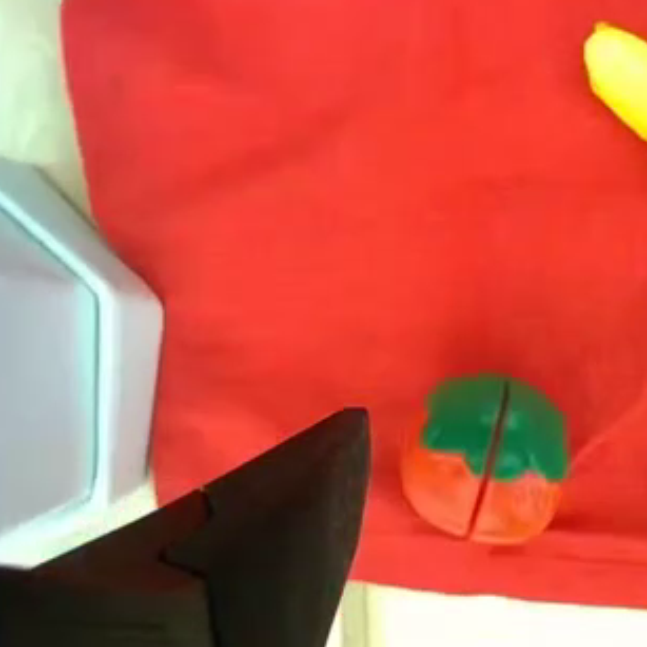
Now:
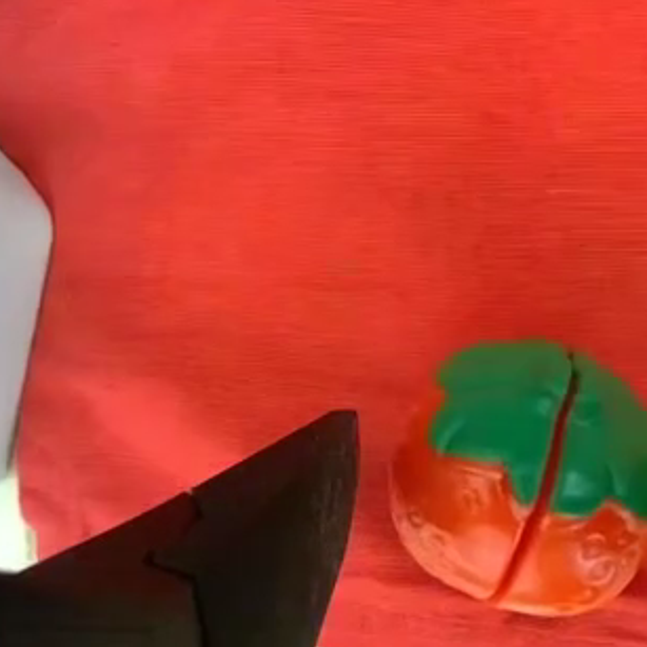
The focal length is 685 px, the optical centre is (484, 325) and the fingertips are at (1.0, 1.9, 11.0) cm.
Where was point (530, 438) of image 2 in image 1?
[479, 436]
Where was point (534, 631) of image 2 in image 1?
[505, 558]
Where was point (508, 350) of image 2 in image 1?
[466, 383]
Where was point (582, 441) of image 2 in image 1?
[511, 436]
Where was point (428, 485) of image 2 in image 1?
[422, 469]
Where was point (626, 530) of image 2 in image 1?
[542, 487]
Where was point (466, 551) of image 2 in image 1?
[447, 507]
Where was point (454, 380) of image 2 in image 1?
[434, 403]
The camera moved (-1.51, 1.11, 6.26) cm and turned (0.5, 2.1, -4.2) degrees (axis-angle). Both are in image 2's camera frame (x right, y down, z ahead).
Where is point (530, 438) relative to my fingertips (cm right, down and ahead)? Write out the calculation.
Same point in image 1: (479, 436)
Lens distortion: small
Corrected for the turn = (479, 436) rotated by (-0.5, -2.1, 4.2) degrees = (446, 441)
Shift in x = 446 − 530 = -84 px
Pixels from centre = 446 − 484 = -38 px
Depth = (focal length × move right − pixels from centre × move ahead) ÷ shift = (685 × (-1.51) − (-38) × 6.26) ÷ (-84) = (-1034.35 − (-237.88)) ÷ (-84) = -796.47 ÷ (-84) = 9.5 cm
Right of the camera = (x − centre x) × depth ÷ focal length = (530 − 484) × 9.5 ÷ 685 = 0.6 cm
Down from the camera = (y − centre y) × depth ÷ focal length = (438 − 325) × 9.5 ÷ 685 = 1.6 cm
Offset = (right, down, depth) − fingertips = (0.6, 1.6, 9.5) − (1.0, 1.9, 11.0) = (-0.4, -0.3, -1.5) cm
Between the fingers? yes
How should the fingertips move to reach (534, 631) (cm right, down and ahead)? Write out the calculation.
Same point in image 1: (505, 558)
Lens distortion: small
Corrected for the turn = (505, 558) rotated by (-0.5, -2.1, 4.2) degrees = (463, 565)
Shift in x = 463 − 534 = -71 px
Pixels from centre = 463 − 484 = -21 px
Depth = (focal length × move right − pixels from centre × move ahead) ÷ shift = (685 × (-1.51) − (-21) × 6.26) ÷ (-71) = (-1034.35 − (-131.46)) ÷ (-71) = -902.89 ÷ (-71) = 12.7 cm
Right of the camera = (x − centre x) × depth ÷ focal length = (534 − 484) × 12.7 ÷ 685 = 0.9 cm
Down from the camera = (y − centre y) × depth ÷ focal length = (631 − 325) × 12.7 ÷ 685 = 5.7 cm
Offset = (right, down, depth) − fingertips = (0.9, 5.7, 12.7) − (1.0, 1.9, 11.0) = (-0.1, 3.8, 1.7) cm
Between the fingers? no
